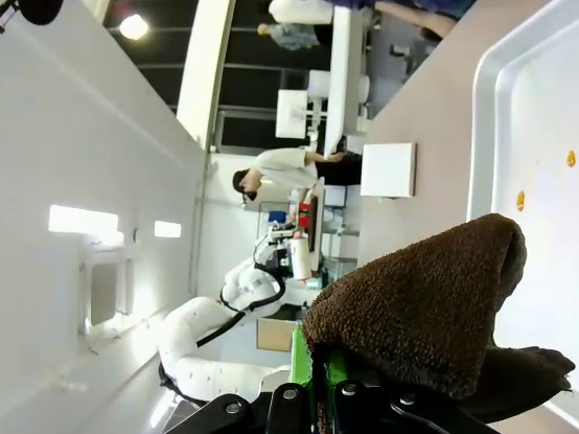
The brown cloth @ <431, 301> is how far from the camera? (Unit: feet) ~0.4 feet.
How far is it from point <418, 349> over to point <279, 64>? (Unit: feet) ~18.7 feet.
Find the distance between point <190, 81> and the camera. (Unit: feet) ~16.0 feet.
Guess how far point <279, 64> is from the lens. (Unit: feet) ~17.5 feet.
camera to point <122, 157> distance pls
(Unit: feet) ~10.5 feet.
